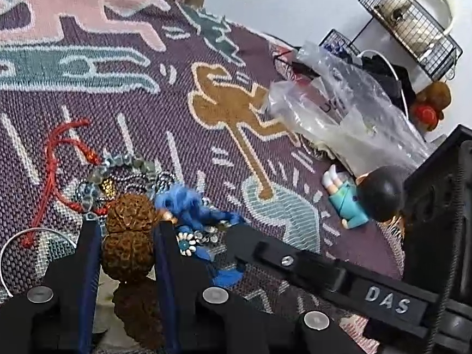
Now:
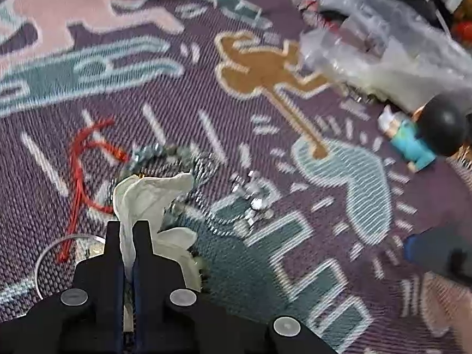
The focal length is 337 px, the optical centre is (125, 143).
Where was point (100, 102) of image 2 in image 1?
[79, 101]
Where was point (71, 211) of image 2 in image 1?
[40, 200]
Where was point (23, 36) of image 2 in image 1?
[17, 16]
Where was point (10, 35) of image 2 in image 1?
[4, 11]
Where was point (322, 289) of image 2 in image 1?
hidden
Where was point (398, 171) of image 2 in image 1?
[331, 224]
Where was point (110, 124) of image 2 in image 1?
[86, 124]
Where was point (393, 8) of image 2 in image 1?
[361, 79]
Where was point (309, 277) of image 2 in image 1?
hidden
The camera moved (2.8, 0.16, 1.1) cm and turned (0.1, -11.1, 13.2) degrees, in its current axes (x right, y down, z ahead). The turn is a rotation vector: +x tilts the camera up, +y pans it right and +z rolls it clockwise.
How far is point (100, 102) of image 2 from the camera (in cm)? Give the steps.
In image 1: (79, 101)
Lens distortion: small
With the camera's turn undone = (79, 101) rotated by (-0.1, 11.1, -13.2) degrees = (136, 106)
Shift in x = 136 - 100 = 36 px
Pixels from centre = 136 - 125 = 11 px
Depth = (focal length · move right - pixels from centre · move ahead) / shift = (337 · 2.8 - 11 · 1.1) / 36 = (943.6 - 12.1) / 36 = 931.5 / 36 = 25.9 cm
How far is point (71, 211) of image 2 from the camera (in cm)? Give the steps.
In image 1: (40, 200)
Lens distortion: small
With the camera's turn undone = (40, 200) rotated by (-0.1, 11.1, -13.2) degrees = (121, 209)
Shift in x = 121 - 71 = 50 px
Pixels from centre = 121 - 125 = -4 px
Depth = (focal length · move right - pixels from centre · move ahead) / shift = (337 · 2.8 - (-4) · 1.1) / 50 = (943.6 - (-4.4)) / 50 = 948 / 50 = 19.0 cm
